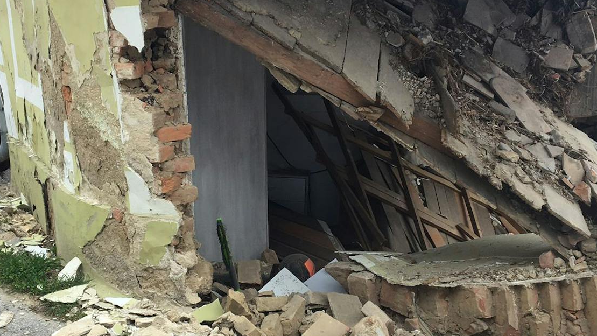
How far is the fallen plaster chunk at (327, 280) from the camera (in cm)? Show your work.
Opposite edges: (304, 283), (340, 284)
Physical size ≈ 25.4 cm
Apparent size = sqrt((340 - 304)^2 + (284 - 283)^2) = 36 px
Focal length ≈ 780 px
Distance from the camera = focal length * physical size / apparent size = 780 * 25.4 / 36 = 550.3 cm
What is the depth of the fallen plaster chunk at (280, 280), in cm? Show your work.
Opposite edges: (258, 291), (307, 288)
Physical size ≈ 33.3 cm
Apparent size = sqrt((307 - 258)^2 + (291 - 288)^2) = 49 px
Distance from the camera = focal length * physical size / apparent size = 780 * 33.3 / 49 = 530.1 cm
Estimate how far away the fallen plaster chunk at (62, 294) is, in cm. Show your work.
Opposite edges: (41, 299), (88, 285)
Physical size ≈ 30.0 cm
Apparent size = sqrt((88 - 41)^2 + (299 - 285)^2) = 49 px
Distance from the camera = focal length * physical size / apparent size = 780 * 30.0 / 49 = 477.6 cm
